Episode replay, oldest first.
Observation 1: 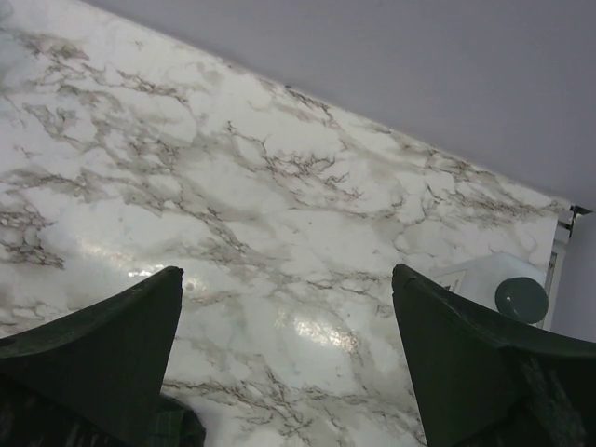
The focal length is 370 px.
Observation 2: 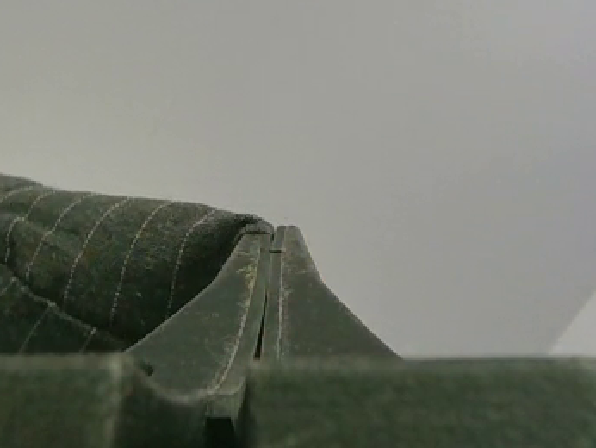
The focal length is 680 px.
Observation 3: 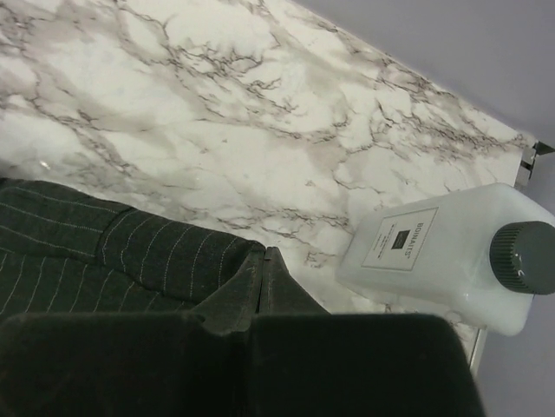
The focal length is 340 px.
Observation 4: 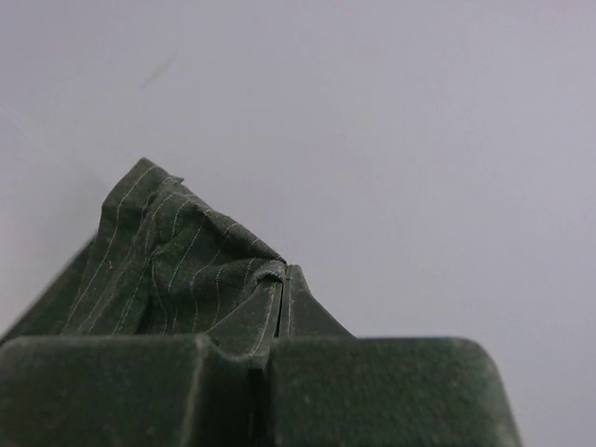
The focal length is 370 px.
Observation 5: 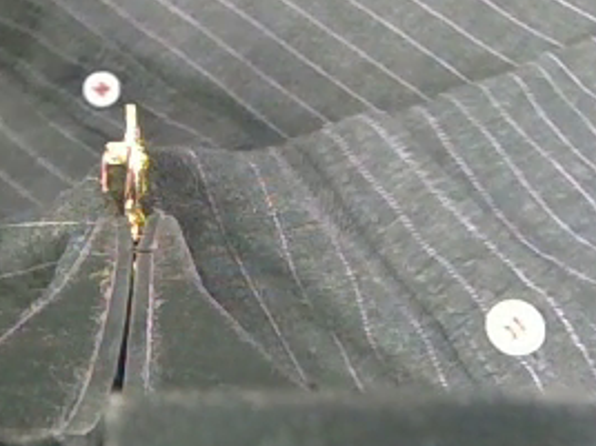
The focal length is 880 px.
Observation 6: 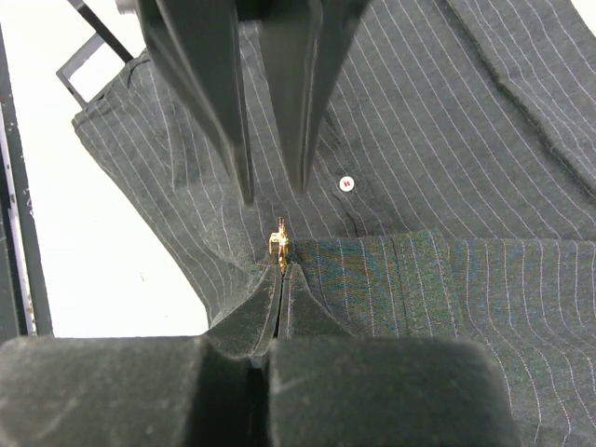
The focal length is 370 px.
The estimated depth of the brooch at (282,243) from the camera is 165 mm.
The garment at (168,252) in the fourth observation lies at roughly 203 mm from the camera.
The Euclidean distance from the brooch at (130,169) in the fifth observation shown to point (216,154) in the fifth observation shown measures 107 mm.
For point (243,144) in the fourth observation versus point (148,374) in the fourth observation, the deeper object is point (243,144) in the fourth observation.
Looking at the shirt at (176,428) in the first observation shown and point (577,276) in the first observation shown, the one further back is point (577,276) in the first observation shown.
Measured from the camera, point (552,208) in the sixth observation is 255 mm away.
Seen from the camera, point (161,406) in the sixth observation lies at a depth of 30 mm.
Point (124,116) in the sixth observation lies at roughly 356 mm from the camera.
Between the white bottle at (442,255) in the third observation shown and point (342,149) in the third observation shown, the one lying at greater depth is point (342,149) in the third observation shown.
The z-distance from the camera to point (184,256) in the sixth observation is 312 mm.
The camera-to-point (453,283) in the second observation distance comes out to 819 mm.
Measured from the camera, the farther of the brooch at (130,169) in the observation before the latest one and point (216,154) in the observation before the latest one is point (216,154) in the observation before the latest one.
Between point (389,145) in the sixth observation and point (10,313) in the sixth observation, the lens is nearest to point (389,145) in the sixth observation.
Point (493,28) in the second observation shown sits 685 mm from the camera.
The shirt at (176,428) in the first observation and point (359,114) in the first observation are 427 mm apart.
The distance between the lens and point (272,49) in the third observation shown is 337 mm.
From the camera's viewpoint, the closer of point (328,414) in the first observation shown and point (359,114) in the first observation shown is point (328,414) in the first observation shown.
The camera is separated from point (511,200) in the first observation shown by 492 mm.
